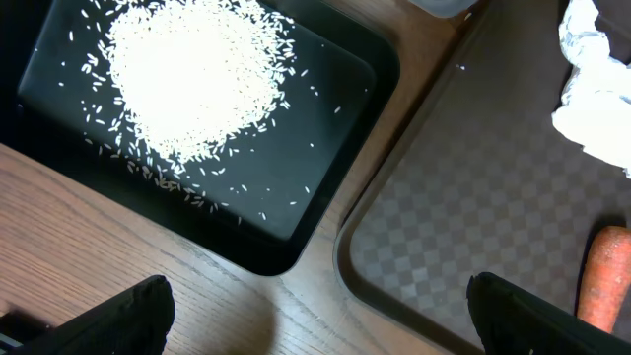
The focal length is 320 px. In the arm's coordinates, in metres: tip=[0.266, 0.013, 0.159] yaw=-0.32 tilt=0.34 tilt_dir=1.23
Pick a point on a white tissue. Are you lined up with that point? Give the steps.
White tissue: at (593, 117)
Going straight down, the gripper lands at: (315, 196)
Gap right in the image ≈ 0.212 m
Gap up in the image ≈ 0.065 m
Image right, in the arm's axes = (cos(yaw), sin(yaw)) = (cos(-0.32), sin(-0.32)) = (0.949, -0.315)
Image up, in the arm's axes = (-sin(yaw), cos(yaw)) = (0.315, 0.949)
Move = gap right × image right + gap up × image up = 0.212 × (0.949, -0.315) + 0.065 × (0.315, 0.949) = (0.222, -0.005) m
Goal = tip + move = (0.266, 0.013) + (0.222, -0.005) = (0.488, 0.008) m
Length of the move = √(0.222² + (-0.005)²) = 0.222 m
Lined up (within 0.02 m)? 0.222 ≥ 0.02, so no
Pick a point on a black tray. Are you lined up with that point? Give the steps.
Black tray: at (347, 55)
Going straight down, the gripper lands at: (315, 196)
Gap right in the image ≈ 0.024 m
Gap up in the image ≈ 0.110 m
Image right, in the arm's axes = (cos(yaw), sin(yaw)) = (cos(-0.32), sin(-0.32)) = (0.949, -0.315)
Image up, in the arm's axes = (-sin(yaw), cos(yaw)) = (0.315, 0.949)
Move = gap right × image right + gap up × image up = 0.024 × (0.949, -0.315) + 0.110 × (0.315, 0.949) = (0.057, 0.097) m
Goal = tip + move = (0.266, 0.013) + (0.057, 0.097) = (0.323, 0.110) m
Length of the move = √(0.057² + 0.097²) = 0.113 m
Lined up (within 0.02 m)? 0.113 ≥ 0.02, so no
